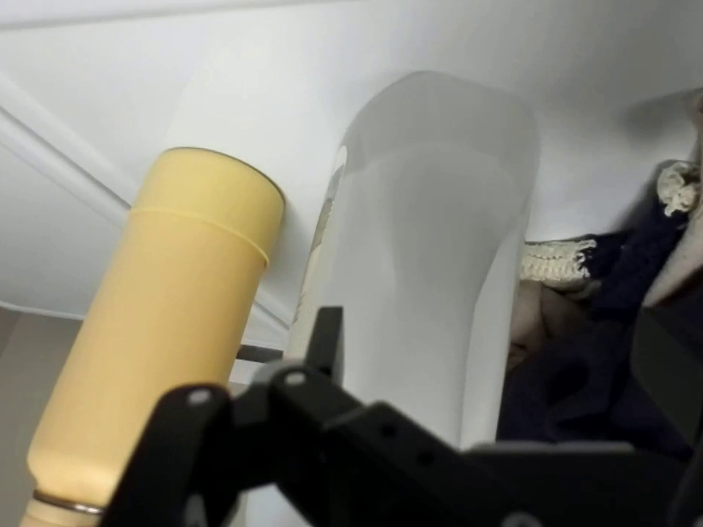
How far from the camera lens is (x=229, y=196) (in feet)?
1.164

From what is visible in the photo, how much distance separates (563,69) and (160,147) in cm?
26.0

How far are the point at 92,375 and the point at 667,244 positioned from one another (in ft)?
0.996

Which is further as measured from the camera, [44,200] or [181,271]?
[44,200]

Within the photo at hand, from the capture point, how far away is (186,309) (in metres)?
0.321

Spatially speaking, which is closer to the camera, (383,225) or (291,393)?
(291,393)

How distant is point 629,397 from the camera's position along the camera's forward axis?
27.8 cm

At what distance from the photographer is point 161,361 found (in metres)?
0.302

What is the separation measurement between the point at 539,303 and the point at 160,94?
11.29 inches

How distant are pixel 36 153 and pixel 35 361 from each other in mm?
684

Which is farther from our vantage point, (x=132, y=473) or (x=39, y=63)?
(x=39, y=63)

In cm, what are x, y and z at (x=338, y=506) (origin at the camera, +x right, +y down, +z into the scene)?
(-0.2, 4.5, 10.0)

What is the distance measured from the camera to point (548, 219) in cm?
33.1

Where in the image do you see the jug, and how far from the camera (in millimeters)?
(419, 277), 205 millimeters

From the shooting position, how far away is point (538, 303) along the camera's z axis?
0.389 metres

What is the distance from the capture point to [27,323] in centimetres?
99.2

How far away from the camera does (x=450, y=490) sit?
0.075 m

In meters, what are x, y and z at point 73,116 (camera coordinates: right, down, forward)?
(-0.176, -0.094, 0.353)
